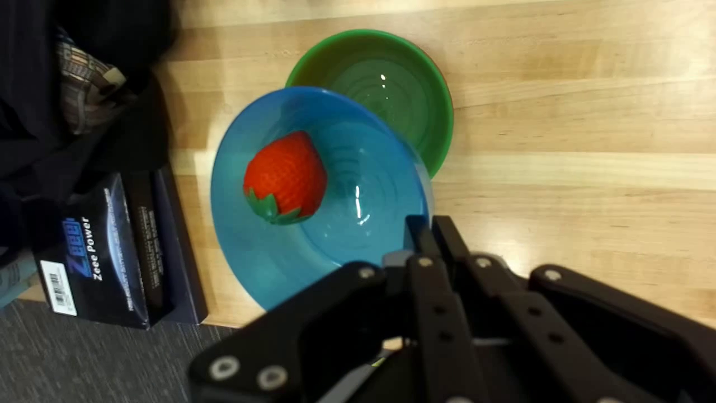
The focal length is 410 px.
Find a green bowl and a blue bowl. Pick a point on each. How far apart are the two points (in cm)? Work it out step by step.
Green bowl: at (391, 95), depth: about 32.1 cm
Blue bowl: at (358, 162), depth: about 22.1 cm
Difference in the image plane: about 6.7 cm
Depth difference = 32.1 - 22.1 = 10.0 cm
Total distance = sqrt(difference in the image plane^2 + depth difference^2) = sqrt(6.7^2 + 10.0^2) = 12.0 cm
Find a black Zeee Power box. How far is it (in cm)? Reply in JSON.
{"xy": [95, 252], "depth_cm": 39.2}
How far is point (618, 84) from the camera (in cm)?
28.8
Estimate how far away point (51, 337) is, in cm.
223.4
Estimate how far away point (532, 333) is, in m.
0.09
